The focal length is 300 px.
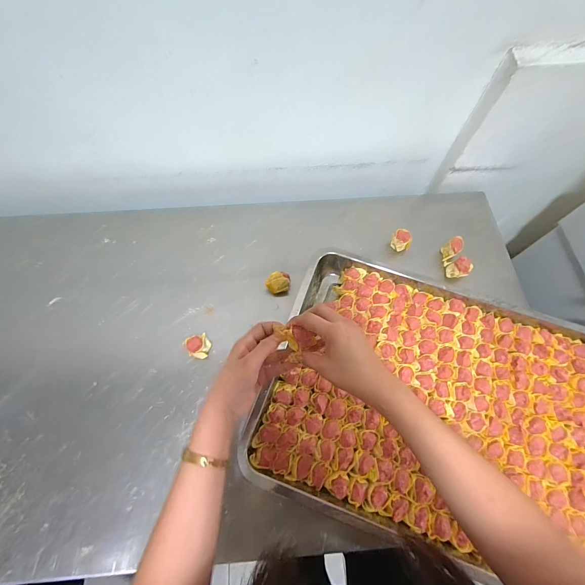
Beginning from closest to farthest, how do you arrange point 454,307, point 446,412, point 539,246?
point 446,412, point 454,307, point 539,246

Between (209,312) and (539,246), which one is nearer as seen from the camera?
(209,312)

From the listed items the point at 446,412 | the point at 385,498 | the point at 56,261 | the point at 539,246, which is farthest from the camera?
the point at 539,246

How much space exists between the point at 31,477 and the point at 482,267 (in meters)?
0.840

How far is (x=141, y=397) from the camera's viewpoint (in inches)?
19.25

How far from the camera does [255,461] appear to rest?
425mm

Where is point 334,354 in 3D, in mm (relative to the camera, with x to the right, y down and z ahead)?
(46, 68, 330)

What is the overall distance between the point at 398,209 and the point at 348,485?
0.541 m

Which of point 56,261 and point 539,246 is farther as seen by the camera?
point 539,246

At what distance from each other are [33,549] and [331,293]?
1.889 feet

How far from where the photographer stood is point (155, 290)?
22.27 inches

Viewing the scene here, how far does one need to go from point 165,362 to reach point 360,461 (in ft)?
1.137

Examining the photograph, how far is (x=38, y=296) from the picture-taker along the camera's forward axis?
1.857 ft

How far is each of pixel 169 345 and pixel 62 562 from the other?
0.315m

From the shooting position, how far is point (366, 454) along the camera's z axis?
1.420ft

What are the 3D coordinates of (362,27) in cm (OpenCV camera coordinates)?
(11.5, -43.3, 49.0)

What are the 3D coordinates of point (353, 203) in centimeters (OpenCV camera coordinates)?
(13.7, -19.9, 66.9)

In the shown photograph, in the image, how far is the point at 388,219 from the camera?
65.7 cm

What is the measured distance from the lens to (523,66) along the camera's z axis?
1.456 feet

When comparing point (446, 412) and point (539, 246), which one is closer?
point (446, 412)

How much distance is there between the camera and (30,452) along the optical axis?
46.4 cm

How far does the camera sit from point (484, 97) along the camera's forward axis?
0.504 m

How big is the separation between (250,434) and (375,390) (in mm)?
214
